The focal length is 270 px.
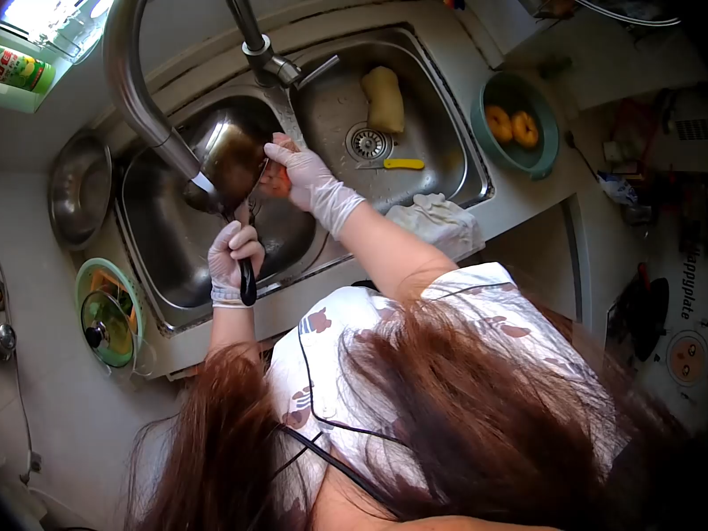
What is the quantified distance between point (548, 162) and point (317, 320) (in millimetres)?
519

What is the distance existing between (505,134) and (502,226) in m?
0.19

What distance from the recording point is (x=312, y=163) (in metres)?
0.34

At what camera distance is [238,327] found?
0.35 metres

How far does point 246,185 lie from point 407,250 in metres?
0.23

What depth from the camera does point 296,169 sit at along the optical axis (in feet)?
1.12

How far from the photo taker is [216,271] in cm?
35.4

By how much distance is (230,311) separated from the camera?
1.196 ft

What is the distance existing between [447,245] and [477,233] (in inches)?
2.72

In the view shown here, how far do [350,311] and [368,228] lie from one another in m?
0.11

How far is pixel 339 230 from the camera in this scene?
358mm

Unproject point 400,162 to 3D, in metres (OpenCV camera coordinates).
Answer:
(0.115, -0.249, 0.623)

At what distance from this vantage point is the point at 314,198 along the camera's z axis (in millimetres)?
352

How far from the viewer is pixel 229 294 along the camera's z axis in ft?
1.20

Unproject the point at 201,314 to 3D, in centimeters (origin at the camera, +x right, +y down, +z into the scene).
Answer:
(-32.5, 10.6, 50.9)

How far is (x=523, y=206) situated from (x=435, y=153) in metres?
0.25

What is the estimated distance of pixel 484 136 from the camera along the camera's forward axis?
1.389 feet

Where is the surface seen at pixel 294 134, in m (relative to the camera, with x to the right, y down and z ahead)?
(-0.107, -0.241, 0.453)

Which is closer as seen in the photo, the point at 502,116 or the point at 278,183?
the point at 278,183
